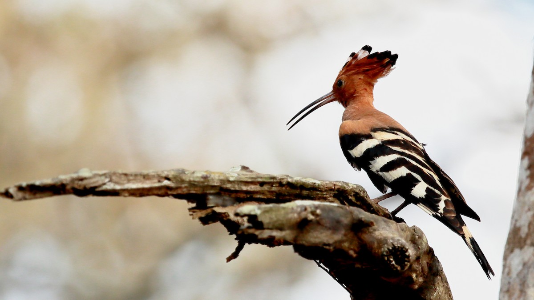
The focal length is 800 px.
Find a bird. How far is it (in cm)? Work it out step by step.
Location: (392, 148)
Edges: (337, 76), (489, 278)
Span in pixels = √((489 − 337)² + (278 − 76)²) = 253 px
Real span ≈ 22.0 cm
Distance = focal length × real span / span in pixels = 800 × 22.0 / 253 = 69.6 cm
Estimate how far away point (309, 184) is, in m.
0.523
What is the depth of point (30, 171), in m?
0.868
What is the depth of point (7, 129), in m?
0.898
